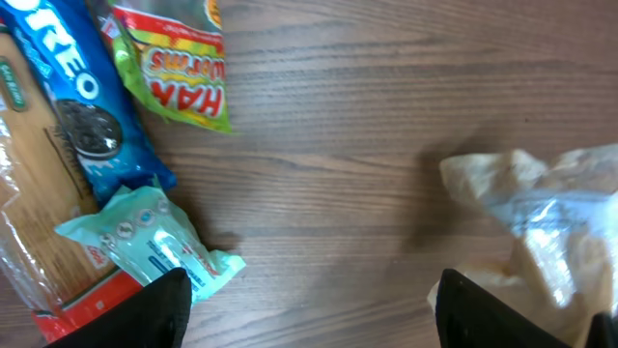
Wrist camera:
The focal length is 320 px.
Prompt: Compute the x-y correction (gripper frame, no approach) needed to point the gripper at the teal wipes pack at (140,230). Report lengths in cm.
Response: It's 12.1 cm left and 6.2 cm down in the gripper's frame.

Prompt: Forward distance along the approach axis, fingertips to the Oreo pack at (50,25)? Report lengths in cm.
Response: Looks like 14.5 cm.

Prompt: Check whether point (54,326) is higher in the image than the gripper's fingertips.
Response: No.

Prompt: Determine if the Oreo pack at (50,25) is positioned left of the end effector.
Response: Yes.

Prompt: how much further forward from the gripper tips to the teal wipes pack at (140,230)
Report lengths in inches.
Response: The teal wipes pack at (140,230): 4.4 in.

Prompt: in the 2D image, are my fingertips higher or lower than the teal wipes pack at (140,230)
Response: The fingertips are lower in the 2D image.

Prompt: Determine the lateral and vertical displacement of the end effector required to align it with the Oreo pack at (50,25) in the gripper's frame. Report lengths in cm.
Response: The sideways and vertical offset from the gripper's axis to the Oreo pack at (50,25) is 16.3 cm left and 7.0 cm up.

